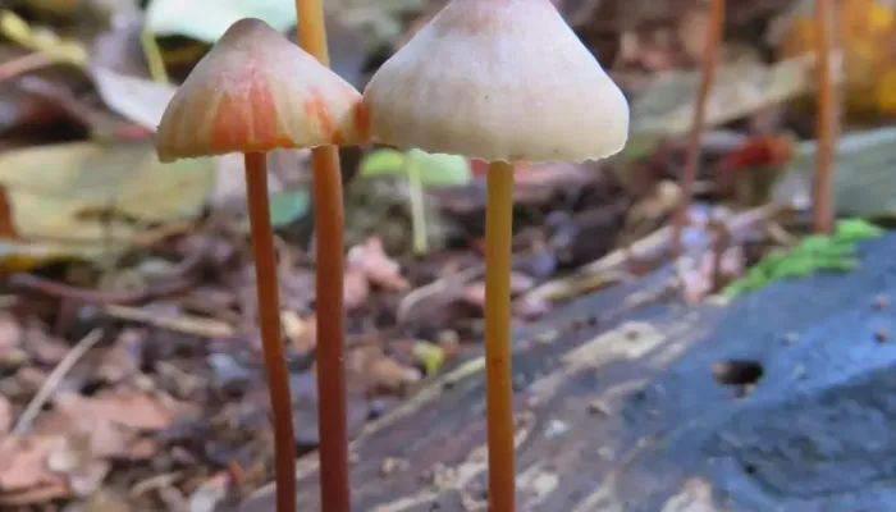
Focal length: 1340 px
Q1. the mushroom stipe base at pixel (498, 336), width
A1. 0.002 m

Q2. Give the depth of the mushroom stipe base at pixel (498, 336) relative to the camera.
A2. 0.136 m

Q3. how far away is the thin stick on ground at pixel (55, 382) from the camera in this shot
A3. 0.190 m

